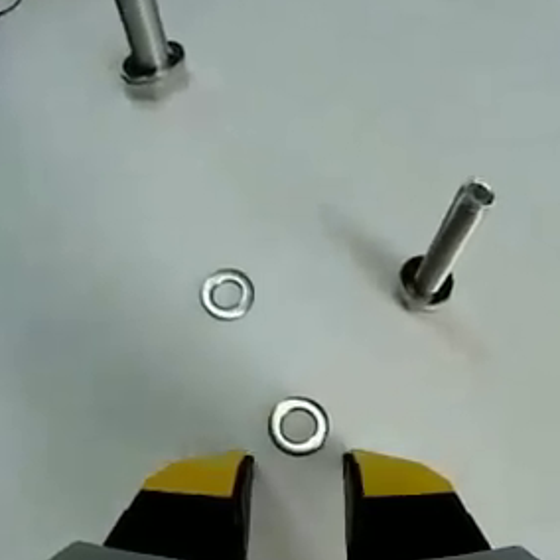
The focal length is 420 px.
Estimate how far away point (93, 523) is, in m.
0.11
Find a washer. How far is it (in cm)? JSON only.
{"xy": [298, 426], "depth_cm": 12.8}
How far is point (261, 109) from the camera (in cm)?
19.4
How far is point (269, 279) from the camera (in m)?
0.15
